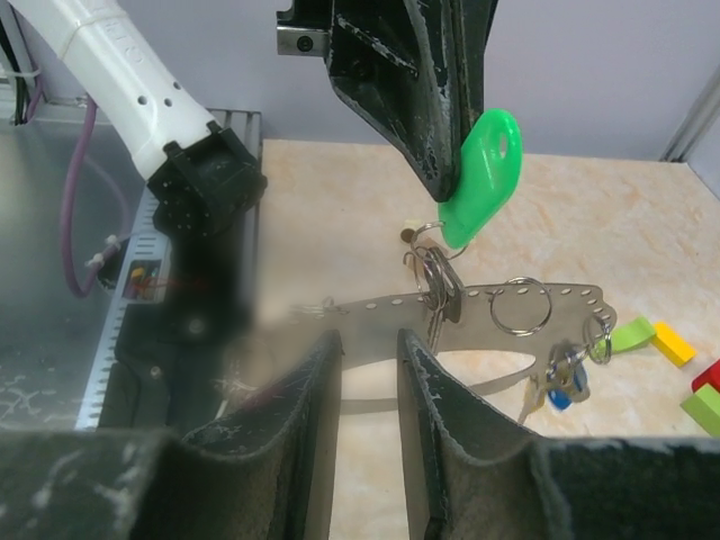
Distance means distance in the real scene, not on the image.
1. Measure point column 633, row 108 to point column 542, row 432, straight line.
0.612 m
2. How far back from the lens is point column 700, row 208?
0.713 m
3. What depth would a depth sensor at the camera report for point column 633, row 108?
0.779 m
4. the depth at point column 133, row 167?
0.610 m
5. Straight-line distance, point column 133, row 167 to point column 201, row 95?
0.165 m
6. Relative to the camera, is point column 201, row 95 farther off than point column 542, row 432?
Yes
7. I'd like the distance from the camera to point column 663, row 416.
0.458 m
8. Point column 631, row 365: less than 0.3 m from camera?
No
